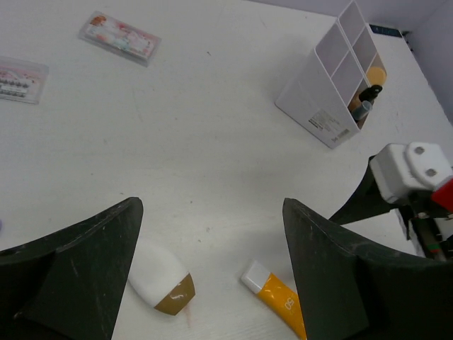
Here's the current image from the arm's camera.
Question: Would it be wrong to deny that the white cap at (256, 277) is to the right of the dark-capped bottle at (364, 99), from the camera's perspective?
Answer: no

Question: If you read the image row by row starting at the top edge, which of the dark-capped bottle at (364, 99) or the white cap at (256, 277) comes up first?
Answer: the dark-capped bottle

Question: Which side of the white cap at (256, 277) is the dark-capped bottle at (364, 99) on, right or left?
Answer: right

